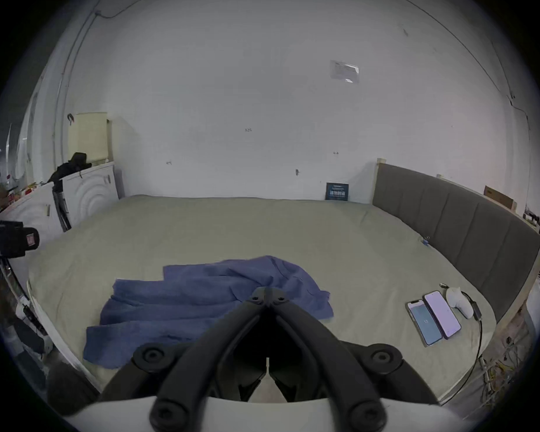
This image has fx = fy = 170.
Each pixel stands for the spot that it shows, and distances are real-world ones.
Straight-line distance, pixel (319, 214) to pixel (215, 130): 0.88 metres.
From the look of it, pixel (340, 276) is 0.43 metres from the camera.
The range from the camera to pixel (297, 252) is 0.54 metres.
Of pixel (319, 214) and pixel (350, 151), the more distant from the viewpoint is pixel (350, 151).
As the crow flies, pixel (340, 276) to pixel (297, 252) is 0.17 metres.
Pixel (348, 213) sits 0.88 metres from the camera.
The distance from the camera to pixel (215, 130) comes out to 1.01 metres.
